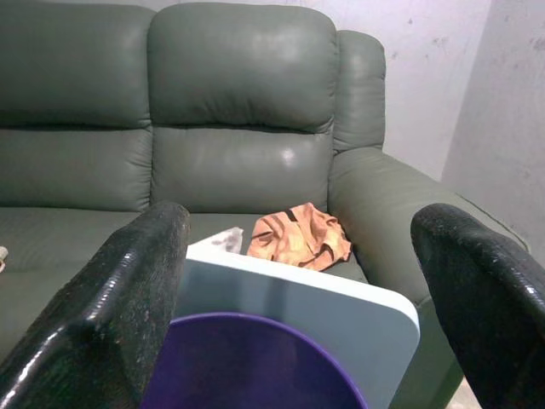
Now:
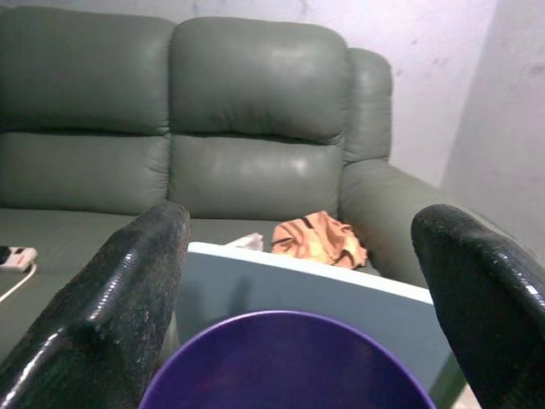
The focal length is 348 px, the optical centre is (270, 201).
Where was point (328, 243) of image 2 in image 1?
[310, 236]
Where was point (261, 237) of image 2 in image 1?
[241, 231]
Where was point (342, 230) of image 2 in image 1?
[328, 223]
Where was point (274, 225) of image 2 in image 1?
[256, 218]
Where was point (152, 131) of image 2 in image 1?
[133, 124]
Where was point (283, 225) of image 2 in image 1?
[265, 218]
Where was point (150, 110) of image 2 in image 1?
[129, 102]
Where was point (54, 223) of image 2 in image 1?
[33, 221]
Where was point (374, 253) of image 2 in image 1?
[358, 246]
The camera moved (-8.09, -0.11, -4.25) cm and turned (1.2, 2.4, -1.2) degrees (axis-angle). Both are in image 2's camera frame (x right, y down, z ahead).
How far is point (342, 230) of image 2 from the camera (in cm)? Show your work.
Same point in image 1: (328, 223)
Lens distortion: small
Corrected for the turn = (328, 223) rotated by (-1.2, -2.4, 1.2) degrees = (313, 231)
Disparity in x = 313 - 342 = -29 px
Pixels from centre = 313 - 270 = 43 px
Depth = (focal length * move right - pixels from centre * move ahead) / disparity = (348 * (-8.09) - 43 * (-4.25)) / (-29) = (-2815.32 - (-182.75)) / (-29) = -2632.57 / (-29) = 90.8 cm
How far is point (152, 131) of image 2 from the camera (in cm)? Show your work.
Same point in image 1: (133, 124)
Lens distortion: small
Corrected for the turn = (133, 124) rotated by (-1.2, -2.4, 1.2) degrees = (118, 127)
Disparity in x = 118 - 152 = -34 px
Pixels from centre = 118 - 270 = -152 px
Depth = (focal length * move right - pixels from centre * move ahead) / disparity = (348 * (-8.09) - (-152) * (-4.25)) / (-34) = (-2815.32 - 646) / (-34) = -3461.32 / (-34) = 101.8 cm
